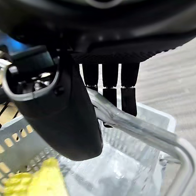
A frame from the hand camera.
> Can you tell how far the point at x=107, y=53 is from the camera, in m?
~0.061 meters.
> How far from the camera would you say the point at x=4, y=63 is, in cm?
~23.6 centimeters.
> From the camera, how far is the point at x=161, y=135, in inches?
~4.6 inches.
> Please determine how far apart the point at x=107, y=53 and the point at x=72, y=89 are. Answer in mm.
~24 millimeters.
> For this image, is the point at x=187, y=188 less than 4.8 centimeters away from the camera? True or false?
False.
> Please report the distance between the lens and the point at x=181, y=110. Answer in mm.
~710 millimeters.
